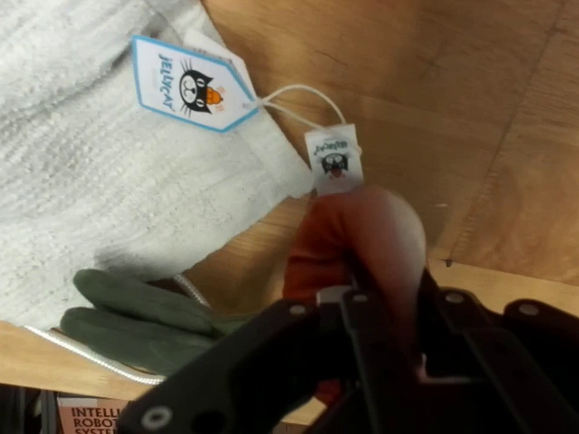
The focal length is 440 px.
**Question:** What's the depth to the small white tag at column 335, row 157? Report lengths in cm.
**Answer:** 17.3 cm.

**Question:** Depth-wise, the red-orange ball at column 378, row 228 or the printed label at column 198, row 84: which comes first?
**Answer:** The red-orange ball.

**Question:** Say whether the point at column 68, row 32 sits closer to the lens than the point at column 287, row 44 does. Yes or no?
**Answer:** Yes.

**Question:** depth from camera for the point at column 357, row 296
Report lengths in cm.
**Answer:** 12.7 cm.

